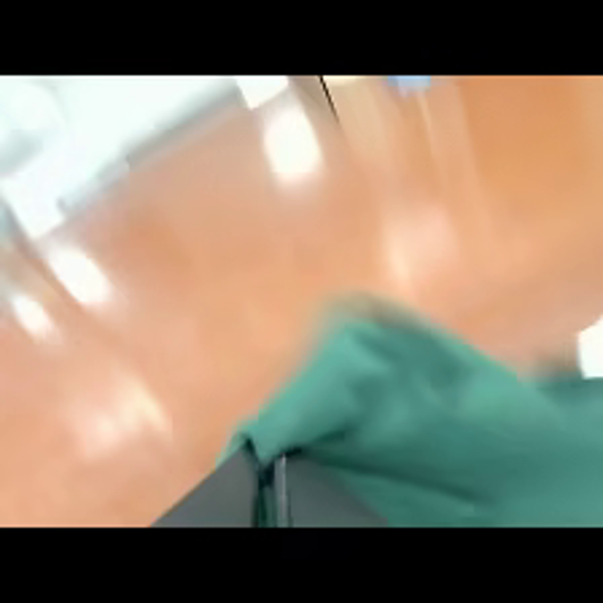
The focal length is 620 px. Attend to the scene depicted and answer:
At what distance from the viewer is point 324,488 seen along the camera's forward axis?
0.152 m
